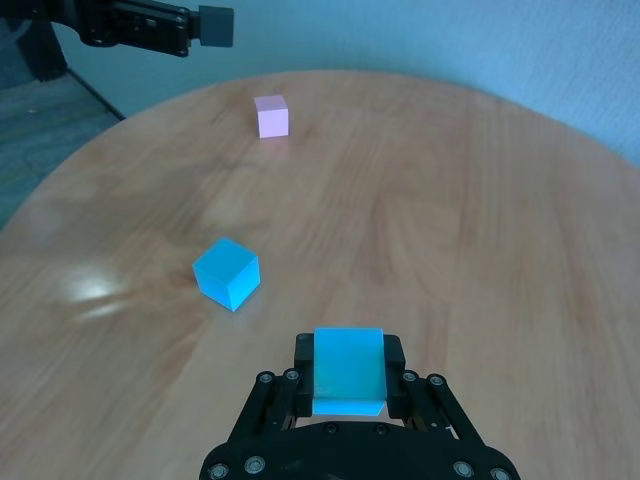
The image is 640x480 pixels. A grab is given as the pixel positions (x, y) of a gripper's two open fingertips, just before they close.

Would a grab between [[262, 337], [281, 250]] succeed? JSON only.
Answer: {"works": false, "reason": "slips"}

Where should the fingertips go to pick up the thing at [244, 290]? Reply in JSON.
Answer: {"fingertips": [[186, 262], [277, 301]]}

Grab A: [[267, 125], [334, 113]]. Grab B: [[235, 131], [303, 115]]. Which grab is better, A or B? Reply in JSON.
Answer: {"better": "B", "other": "finger_hits_object"}

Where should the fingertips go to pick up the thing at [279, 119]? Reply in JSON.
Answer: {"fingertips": [[246, 126], [295, 121]]}

